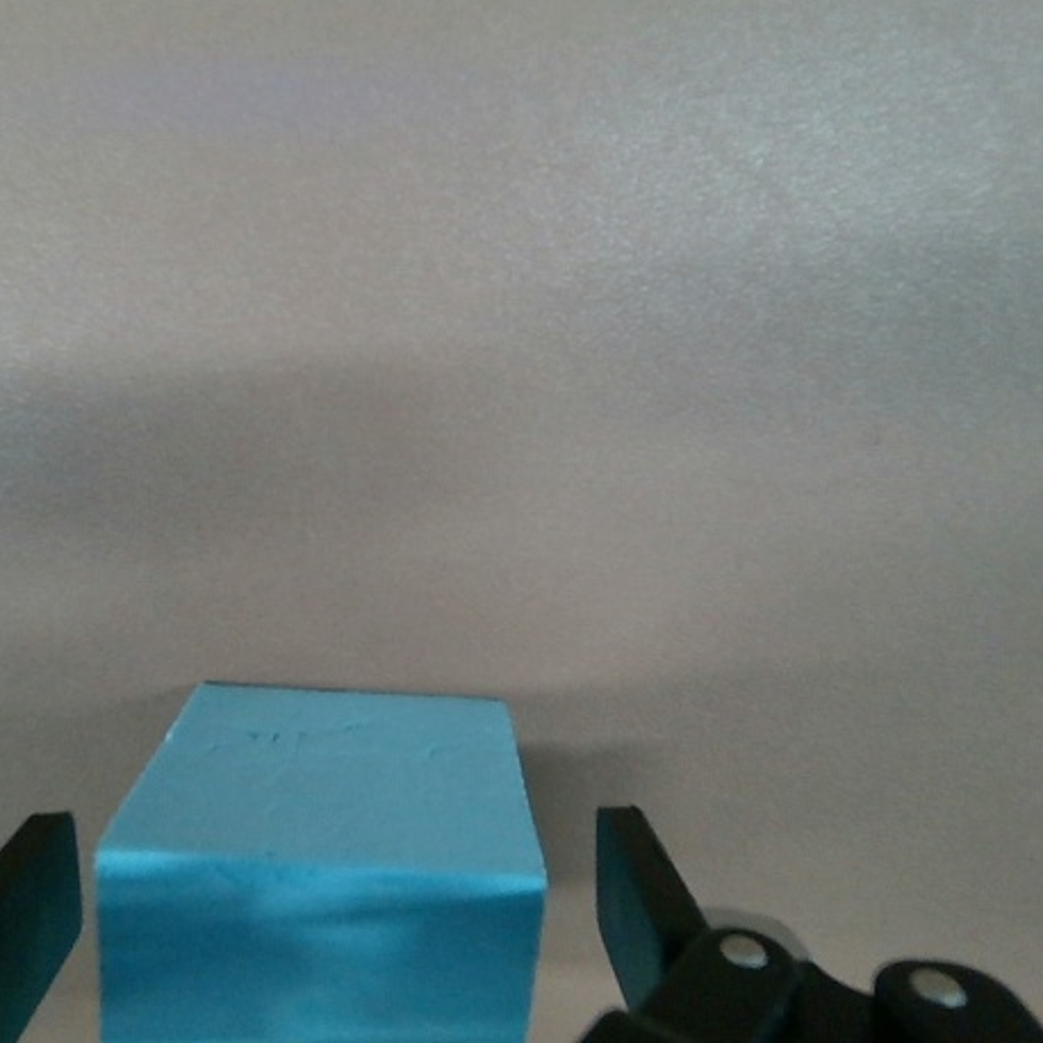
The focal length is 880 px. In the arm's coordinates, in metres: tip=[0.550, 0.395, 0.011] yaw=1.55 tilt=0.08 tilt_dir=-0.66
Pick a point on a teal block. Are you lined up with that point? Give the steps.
Teal block: pixel (324, 884)
Going straight down, the gripper lands at: (339, 820)
Error right in the picture ≈ 0.003 m
Error up in the picture ≈ 0.016 m, after correcting for the viewing angle (in raw pixels, the point is below the landing spot)
Picture right, in the arm's axes = (cos(yaw), sin(yaw)) = (cos(1.55), sin(1.55)) = (0.021, 1.000)
Picture up, in the arm's axes = (-sin(yaw), cos(yaw)) = (-1.000, 0.021)
Move = error right × picture right + error up × picture up = 0.003 × (0.021, 1.000) + 0.016 × (-1.000, 0.021) = (-0.016, 0.003) m
New position = tip + move = (0.550, 0.395) + (-0.016, 0.003) = (0.534, 0.398) m
Distance to move = √((-0.016)² + 0.003²) = 0.016 m
Lined up (within 0.02 m)? 0.016 < 0.02, so yes
